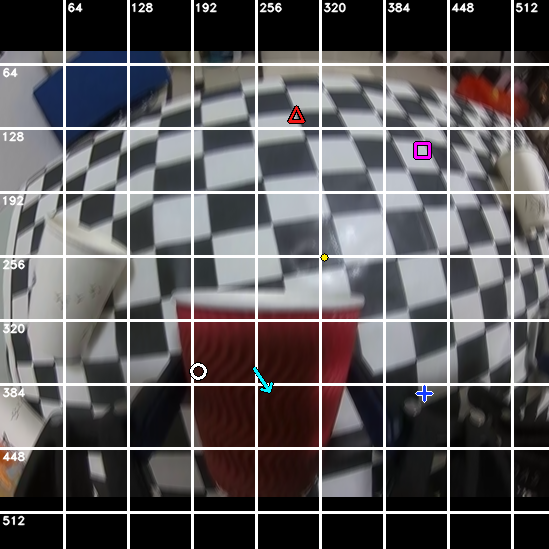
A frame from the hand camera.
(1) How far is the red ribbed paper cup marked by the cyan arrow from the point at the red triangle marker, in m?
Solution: about 0.227 m
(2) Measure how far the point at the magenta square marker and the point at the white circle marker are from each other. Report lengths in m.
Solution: about 0.265 m
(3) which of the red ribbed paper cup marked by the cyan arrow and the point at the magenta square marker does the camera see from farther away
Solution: the point at the magenta square marker
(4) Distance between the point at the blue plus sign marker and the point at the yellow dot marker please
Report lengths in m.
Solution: about 0.132 m
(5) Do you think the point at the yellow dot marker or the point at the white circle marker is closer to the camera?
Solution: the point at the white circle marker
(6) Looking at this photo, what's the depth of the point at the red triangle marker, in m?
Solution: about 0.198 m
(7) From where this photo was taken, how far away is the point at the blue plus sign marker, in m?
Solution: about 0.148 m
